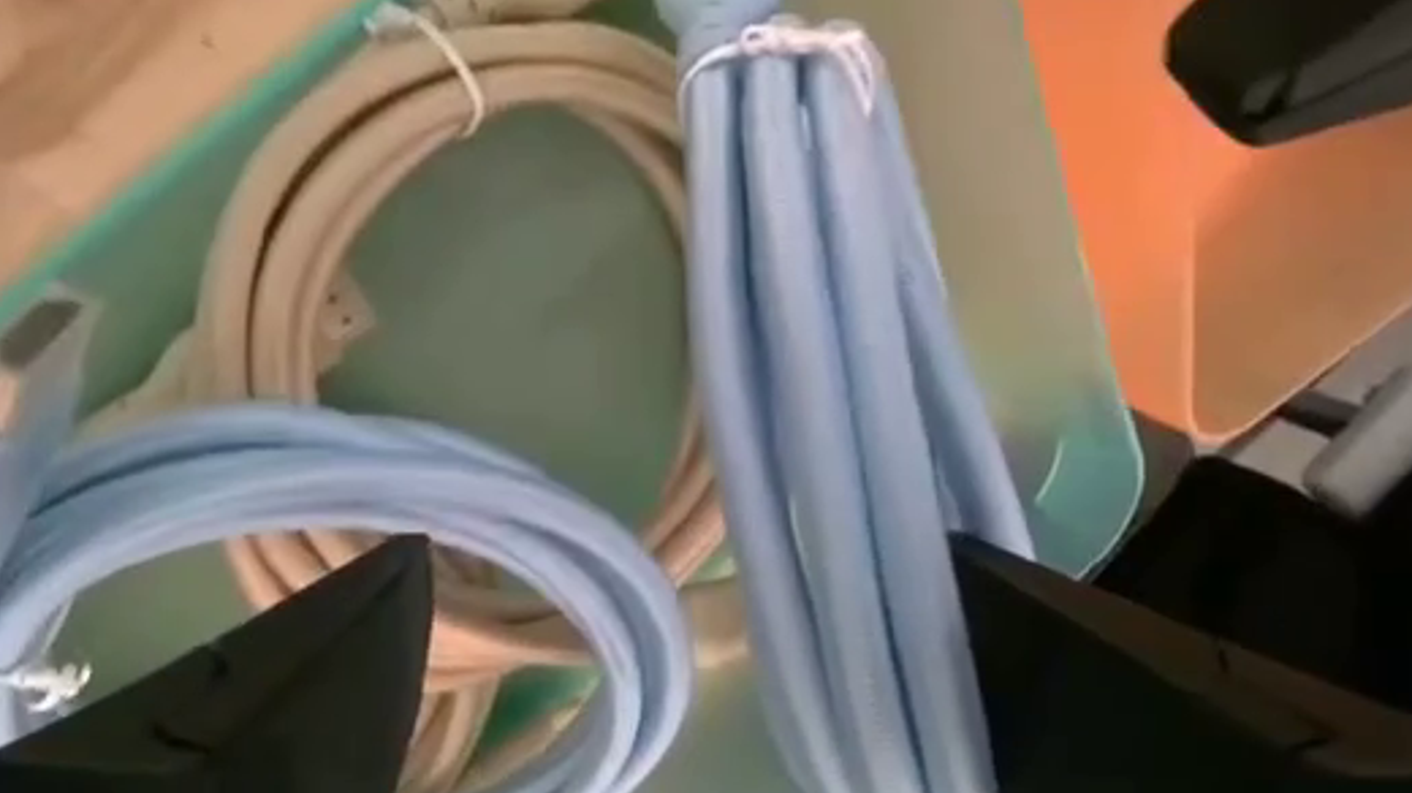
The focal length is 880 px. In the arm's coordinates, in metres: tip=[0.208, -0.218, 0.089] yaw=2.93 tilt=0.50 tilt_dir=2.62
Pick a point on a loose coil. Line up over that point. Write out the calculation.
Loose coil: pixel (400, 479)
Where the gripper would land: (677, 561)
Gap right in the image ≈ -0.025 m
Gap up in the image ≈ 0.000 m
Image right, in the arm's axes = (cos(yaw), sin(yaw)) = (cos(2.93), sin(2.93)) = (-0.978, 0.210)
Image up, in the arm's axes = (-sin(yaw), cos(yaw)) = (-0.210, -0.978)
Move = gap right × image right + gap up × image up = -0.025 × (-0.978, 0.210) + 0.000 × (-0.210, -0.978) = (0.024, -0.005) m
Goal = tip + move = (0.208, -0.218) + (0.024, -0.005) = (0.232, -0.223) m
Distance to move = √(0.024² + (-0.005)²) = 0.025 m
Already lined up (within 0.02 m)? 0.025 ≥ 0.02, so no
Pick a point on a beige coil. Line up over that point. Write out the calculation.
Beige coil: pixel (346, 156)
Where the gripper would land: (677, 561)
Gap right in the image ≈ -0.021 m
Gap up in the image ≈ 0.040 m
Image right, in the arm's axes = (cos(yaw), sin(yaw)) = (cos(2.93), sin(2.93)) = (-0.978, 0.210)
Image up, in the arm's axes = (-sin(yaw), cos(yaw)) = (-0.210, -0.978)
Move = gap right × image right + gap up × image up = -0.021 × (-0.978, 0.210) + 0.040 × (-0.210, -0.978) = (0.012, -0.044) m
Goal = tip + move = (0.208, -0.218) + (0.012, -0.044) = (0.220, -0.262) m
Distance to move = √(0.012² + (-0.044)²) = 0.046 m
Already lined up (within 0.02 m)? 0.046 ≥ 0.02, so no
